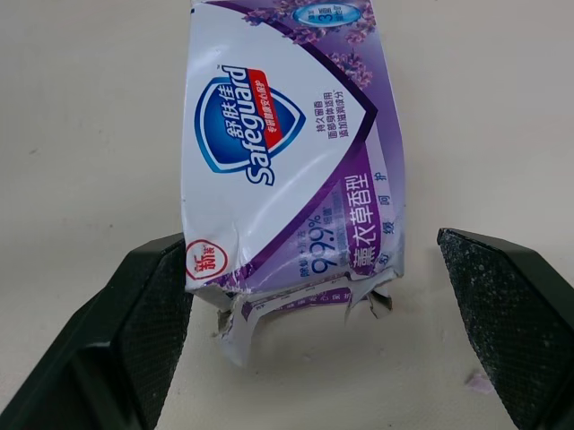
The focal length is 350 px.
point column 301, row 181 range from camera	86 millimeters.
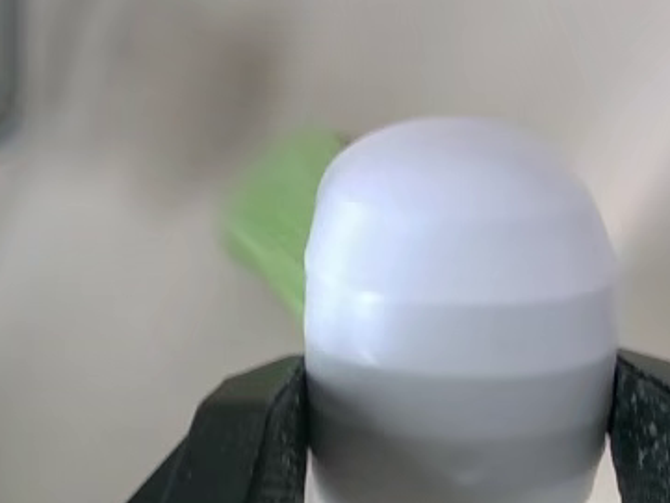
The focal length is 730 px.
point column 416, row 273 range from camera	82 millimeters.
